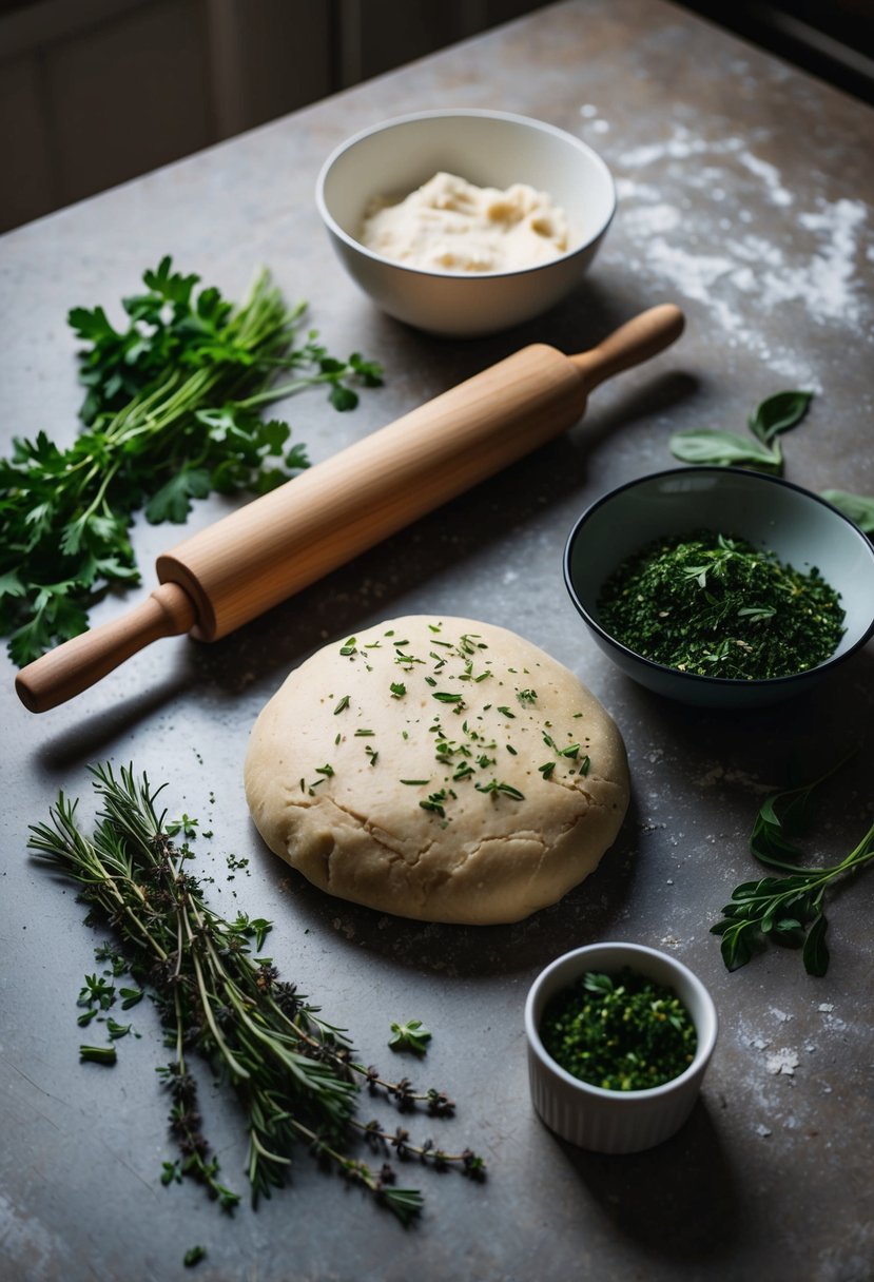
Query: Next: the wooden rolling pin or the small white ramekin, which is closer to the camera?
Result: the small white ramekin
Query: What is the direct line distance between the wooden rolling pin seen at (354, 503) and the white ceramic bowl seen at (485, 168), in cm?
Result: approximately 31.4 cm
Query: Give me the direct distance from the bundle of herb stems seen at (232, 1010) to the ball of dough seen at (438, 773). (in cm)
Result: approximately 13.4 cm
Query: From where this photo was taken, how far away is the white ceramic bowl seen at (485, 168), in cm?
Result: approximately 116.2 cm
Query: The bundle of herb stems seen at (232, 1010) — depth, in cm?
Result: approximately 76.9 cm
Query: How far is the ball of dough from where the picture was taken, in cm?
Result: approximately 82.2 cm
